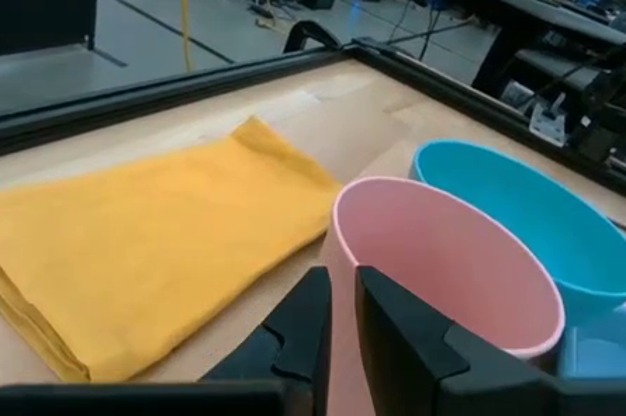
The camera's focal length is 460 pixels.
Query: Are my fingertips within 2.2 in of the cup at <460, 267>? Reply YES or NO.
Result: NO
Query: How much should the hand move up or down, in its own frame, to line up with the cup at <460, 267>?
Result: 1.2 in down
